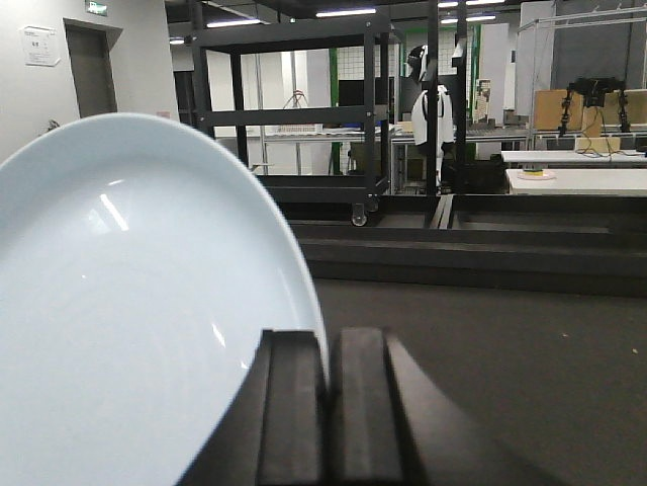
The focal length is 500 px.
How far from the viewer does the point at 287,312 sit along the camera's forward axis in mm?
164

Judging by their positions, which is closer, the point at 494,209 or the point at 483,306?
the point at 483,306

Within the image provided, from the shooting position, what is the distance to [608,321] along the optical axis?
0.82 metres

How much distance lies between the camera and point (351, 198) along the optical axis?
1.70 m

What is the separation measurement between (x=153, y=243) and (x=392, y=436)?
0.430 ft

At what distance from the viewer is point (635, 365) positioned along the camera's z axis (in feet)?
2.28

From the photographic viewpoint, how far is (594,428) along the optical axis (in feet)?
1.90

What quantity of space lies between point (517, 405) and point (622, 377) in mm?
164

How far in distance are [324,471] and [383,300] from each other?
34.85 inches

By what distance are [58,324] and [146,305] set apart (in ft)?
0.12

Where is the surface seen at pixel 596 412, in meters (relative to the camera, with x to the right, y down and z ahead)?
(0.329, 0.223, 0.607)

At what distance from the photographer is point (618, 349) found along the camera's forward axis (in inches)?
28.94

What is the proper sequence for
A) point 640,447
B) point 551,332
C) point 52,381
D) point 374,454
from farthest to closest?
point 551,332 > point 640,447 > point 52,381 > point 374,454

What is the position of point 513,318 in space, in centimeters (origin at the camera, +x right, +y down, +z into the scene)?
(31.9, 15.4, 84.8)

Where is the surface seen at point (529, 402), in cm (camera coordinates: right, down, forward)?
(25.9, 22.1, 63.4)

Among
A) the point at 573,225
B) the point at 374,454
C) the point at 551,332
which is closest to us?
the point at 374,454

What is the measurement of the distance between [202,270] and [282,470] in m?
0.11

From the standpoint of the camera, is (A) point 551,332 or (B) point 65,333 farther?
(A) point 551,332

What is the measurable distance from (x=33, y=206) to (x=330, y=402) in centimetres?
16.0

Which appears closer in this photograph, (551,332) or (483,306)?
(551,332)

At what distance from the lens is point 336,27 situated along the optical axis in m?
1.77

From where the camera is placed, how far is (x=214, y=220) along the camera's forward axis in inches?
7.08

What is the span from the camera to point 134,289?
0.596 ft
